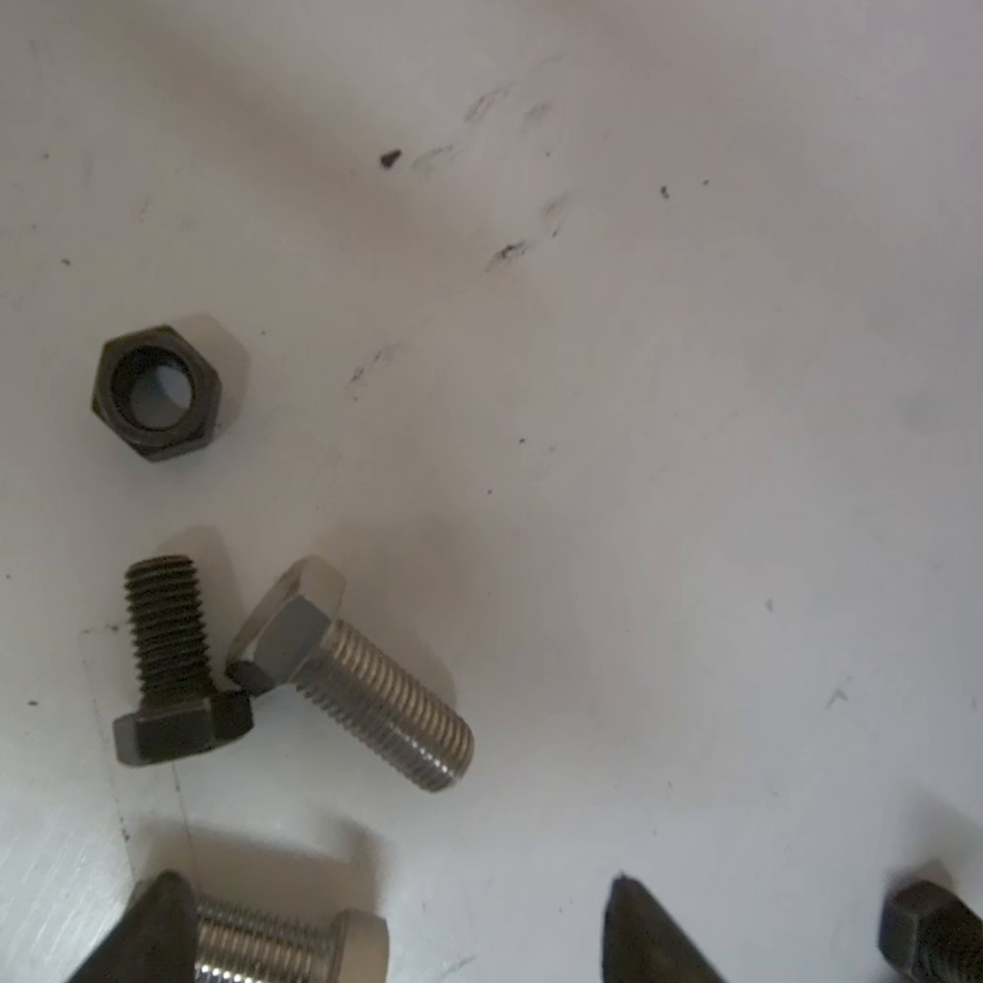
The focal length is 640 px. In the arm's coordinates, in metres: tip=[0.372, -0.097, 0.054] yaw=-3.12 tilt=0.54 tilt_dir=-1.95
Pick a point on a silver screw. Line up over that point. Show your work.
Silver screw: pixel (294, 973)
Spot straight below the gripper: (350, 813)
Offset right in the picture ≈ -0.013 m
Offset up in the picture ≈ -0.022 m
Picture right, in the arm's axes = (cos(yaw), sin(yaw)) = (cos(-3.12), sin(-3.12)) = (-1.000, -0.022)
Picture up, in the arm's axes = (-sin(yaw), cos(yaw)) = (0.022, -1.000)
Move = offset right · picture right + offset up · picture up = -0.013 · (-1.000, -0.022) + (-0.022) · (0.022, -1.000) = (0.013, 0.022) m
New position = tip + move = (0.372, -0.097) + (0.013, 0.022) = (0.385, -0.075) m
Distance to move = √(0.013² + 0.022²) = 0.026 m
Lined up to begin with (within 0.02 m)? 0.026 ≥ 0.02, so no
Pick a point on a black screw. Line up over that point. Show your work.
Black screw: pixel (176, 675)
Spot straight below the gripper: (350, 813)
Offset right in the picture ≈ -0.034 m
Offset up in the picture ≈ 0.031 m
Picture right, in the arm's axes = (cos(yaw), sin(yaw)) = (cos(-3.12), sin(-3.12)) = (-1.000, -0.022)
Picture up, in the arm's axes = (-sin(yaw), cos(yaw)) = (0.022, -1.000)
Move = offset right · picture right + offset up · picture up = -0.034 · (-1.000, -0.022) + 0.031 · (0.022, -1.000) = (0.035, -0.030) m
New position = tip + move = (0.372, -0.097) + (0.035, -0.030) = (0.407, -0.127) m
Distance to move = √(0.035² + (-0.030)²) = 0.046 m
Lined up to begin with (within 0.02 m)? 0.046 ≥ 0.02, so no
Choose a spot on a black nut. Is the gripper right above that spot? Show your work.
Black nut: pixel (160, 394)
Spot straight below the gripper: (350, 813)
Offset right in the picture ≈ -0.038 m
Offset up in the picture ≈ 0.081 m
Picture right, in the arm's axes = (cos(yaw), sin(yaw)) = (cos(-3.12), sin(-3.12)) = (-1.000, -0.022)
Picture up, in the arm's axes = (-sin(yaw), cos(yaw)) = (0.022, -1.000)
Move = offset right · picture right + offset up · picture up = -0.038 · (-1.000, -0.022) + 0.081 · (0.022, -1.000) = (0.040, -0.080) m
New position = tip + move = (0.372, -0.097) + (0.040, -0.080) = (0.412, -0.177) m
Distance to move = √(0.040² + (-0.080)²) = 0.089 m
Lined up (within 0.02 m)? 0.089 ≥ 0.02, so no
